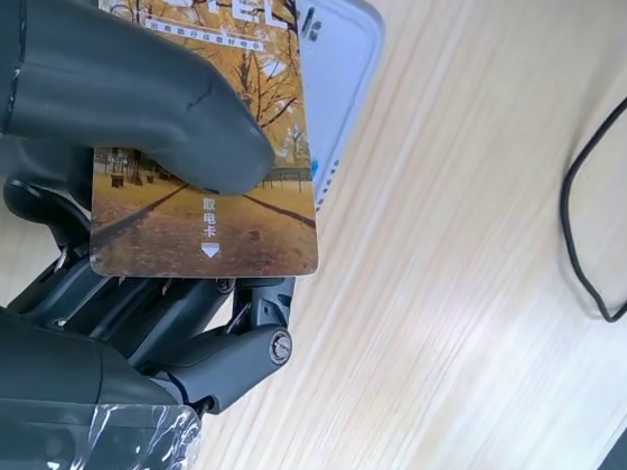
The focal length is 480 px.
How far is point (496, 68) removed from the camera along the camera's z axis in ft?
0.746

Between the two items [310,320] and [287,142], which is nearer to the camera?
[287,142]

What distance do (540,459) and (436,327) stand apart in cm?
21.9

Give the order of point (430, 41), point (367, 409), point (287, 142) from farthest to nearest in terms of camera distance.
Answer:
1. point (367, 409)
2. point (430, 41)
3. point (287, 142)

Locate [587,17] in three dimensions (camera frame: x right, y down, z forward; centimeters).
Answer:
(12.6, -10.1, 24.3)

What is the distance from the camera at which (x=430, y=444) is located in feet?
1.065

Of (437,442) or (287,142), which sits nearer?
(287,142)

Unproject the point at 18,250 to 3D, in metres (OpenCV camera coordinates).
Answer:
(-0.102, 0.005, 0.154)

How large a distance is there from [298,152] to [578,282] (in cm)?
27.2

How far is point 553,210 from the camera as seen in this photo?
291 mm

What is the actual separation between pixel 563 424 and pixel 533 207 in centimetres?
22.3

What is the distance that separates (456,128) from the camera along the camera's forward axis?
229 millimetres

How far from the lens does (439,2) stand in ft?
0.653

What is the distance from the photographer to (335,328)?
0.239 m

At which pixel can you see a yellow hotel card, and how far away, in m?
(208, 228), 0.115 m

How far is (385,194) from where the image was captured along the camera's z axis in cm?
22.3

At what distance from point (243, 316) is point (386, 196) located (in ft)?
0.373

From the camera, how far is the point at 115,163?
4.20 inches

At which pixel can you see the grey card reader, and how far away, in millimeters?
(343,50), 154 millimeters
